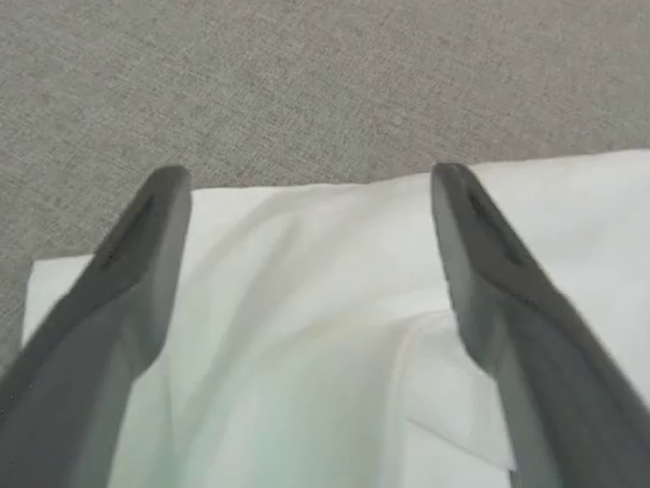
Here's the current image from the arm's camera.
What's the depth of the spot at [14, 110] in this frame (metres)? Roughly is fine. 0.18 metres.
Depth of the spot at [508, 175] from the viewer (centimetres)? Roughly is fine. 19 centimetres.
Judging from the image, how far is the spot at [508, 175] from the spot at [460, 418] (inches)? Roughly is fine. 3 inches.
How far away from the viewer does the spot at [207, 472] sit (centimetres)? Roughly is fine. 14 centimetres.
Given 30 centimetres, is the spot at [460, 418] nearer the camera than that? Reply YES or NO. YES.
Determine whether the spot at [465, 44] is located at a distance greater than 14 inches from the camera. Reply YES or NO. NO.
